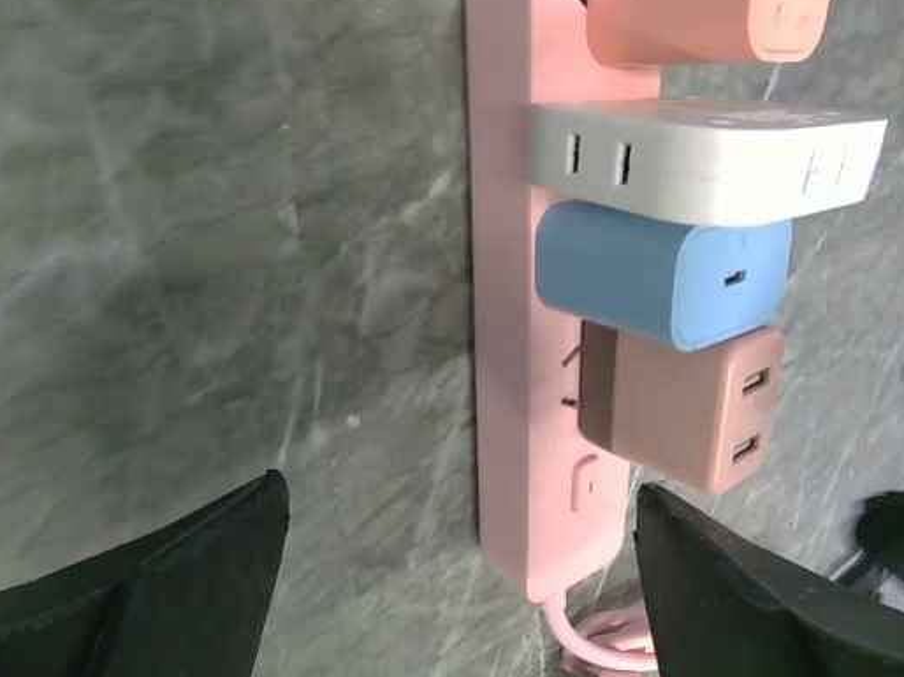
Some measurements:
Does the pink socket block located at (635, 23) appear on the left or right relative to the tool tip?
Pretty sure it's right.
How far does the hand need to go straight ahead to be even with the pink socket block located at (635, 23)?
7.2 cm forward.
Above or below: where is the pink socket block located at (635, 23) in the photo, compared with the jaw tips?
The pink socket block located at (635, 23) appears above the jaw tips in the photo.
